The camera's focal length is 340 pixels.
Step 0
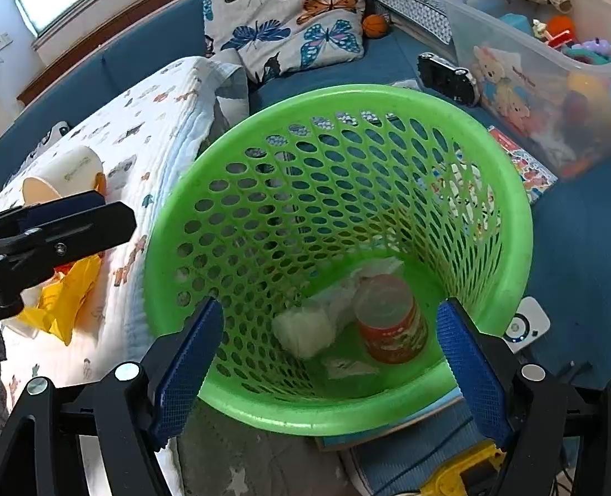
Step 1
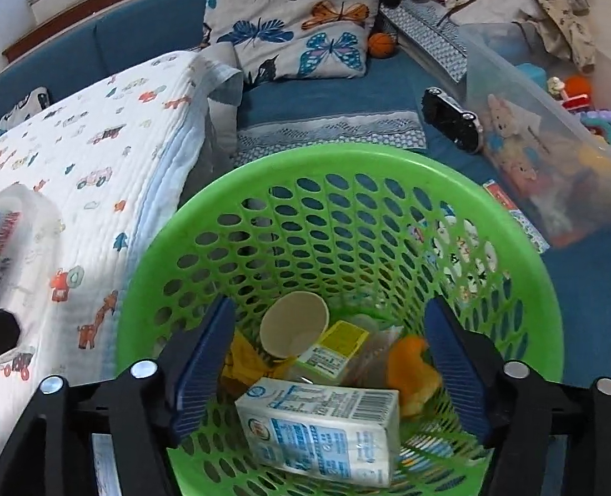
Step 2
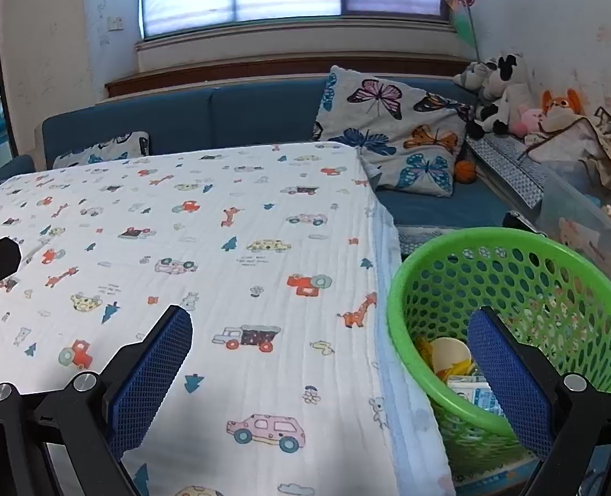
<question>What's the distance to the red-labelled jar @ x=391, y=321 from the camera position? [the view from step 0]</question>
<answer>11.5 inches</answer>
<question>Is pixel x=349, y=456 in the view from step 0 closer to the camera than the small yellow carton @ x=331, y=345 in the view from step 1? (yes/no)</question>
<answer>no</answer>
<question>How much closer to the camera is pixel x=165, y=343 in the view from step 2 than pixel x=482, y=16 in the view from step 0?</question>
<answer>12.2 inches</answer>
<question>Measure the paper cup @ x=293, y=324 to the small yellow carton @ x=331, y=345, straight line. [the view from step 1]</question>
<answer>2.3 inches</answer>
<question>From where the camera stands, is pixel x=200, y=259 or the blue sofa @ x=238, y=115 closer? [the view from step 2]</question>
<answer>pixel x=200, y=259</answer>
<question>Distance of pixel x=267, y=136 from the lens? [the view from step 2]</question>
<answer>53.8 inches</answer>
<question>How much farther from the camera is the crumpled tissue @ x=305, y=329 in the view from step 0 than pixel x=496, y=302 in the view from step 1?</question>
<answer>5.4 inches</answer>
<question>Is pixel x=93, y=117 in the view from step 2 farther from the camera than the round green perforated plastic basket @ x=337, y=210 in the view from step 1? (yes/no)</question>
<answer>yes</answer>
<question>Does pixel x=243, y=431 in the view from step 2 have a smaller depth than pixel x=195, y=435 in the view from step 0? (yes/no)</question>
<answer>no</answer>
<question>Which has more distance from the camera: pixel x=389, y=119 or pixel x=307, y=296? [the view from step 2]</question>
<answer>pixel x=389, y=119</answer>
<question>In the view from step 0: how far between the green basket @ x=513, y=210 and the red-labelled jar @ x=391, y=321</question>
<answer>6.2 inches</answer>
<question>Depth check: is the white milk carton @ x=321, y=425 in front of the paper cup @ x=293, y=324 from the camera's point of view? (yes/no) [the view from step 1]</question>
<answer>yes</answer>
